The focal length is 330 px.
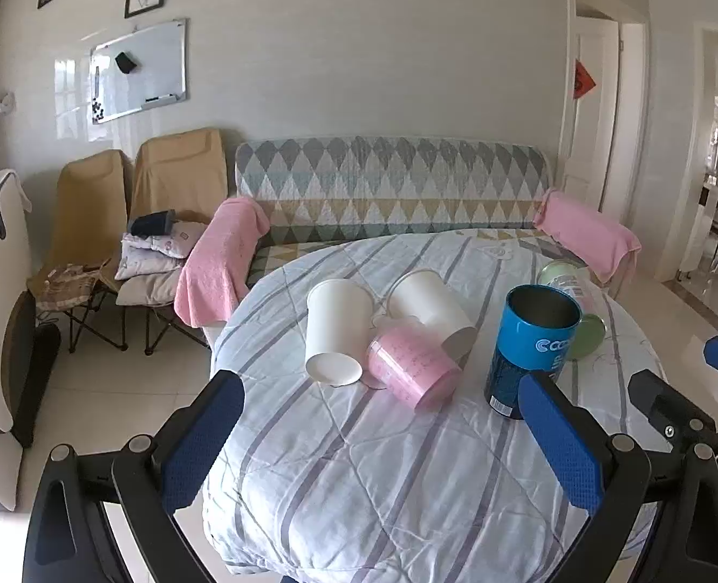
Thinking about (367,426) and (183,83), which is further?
(183,83)

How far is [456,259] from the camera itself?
0.52 meters

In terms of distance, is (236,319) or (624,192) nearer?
(236,319)

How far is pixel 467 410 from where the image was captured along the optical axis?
0.27 meters

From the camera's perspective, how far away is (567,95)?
143.4cm

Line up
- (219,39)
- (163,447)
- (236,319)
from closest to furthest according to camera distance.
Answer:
1. (163,447)
2. (236,319)
3. (219,39)

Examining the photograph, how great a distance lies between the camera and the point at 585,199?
7.491 ft

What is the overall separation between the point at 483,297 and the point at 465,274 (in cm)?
6.2

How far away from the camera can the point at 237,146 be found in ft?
4.50

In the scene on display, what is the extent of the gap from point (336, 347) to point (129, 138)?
1.69m

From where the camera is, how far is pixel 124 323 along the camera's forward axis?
4.384 ft

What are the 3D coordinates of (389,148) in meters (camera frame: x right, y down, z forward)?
(0.130, -0.638, 1.389)

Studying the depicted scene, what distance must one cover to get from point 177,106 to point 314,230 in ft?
3.02

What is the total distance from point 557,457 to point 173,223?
1.50 meters

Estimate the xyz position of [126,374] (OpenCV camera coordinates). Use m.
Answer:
(-1.050, 0.381, 1.197)

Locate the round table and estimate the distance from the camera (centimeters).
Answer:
(387, 488), 21.3 centimeters

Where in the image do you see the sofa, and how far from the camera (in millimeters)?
[392,186], 1390 millimeters

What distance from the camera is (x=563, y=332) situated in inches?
8.04

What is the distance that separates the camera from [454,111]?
4.713 feet
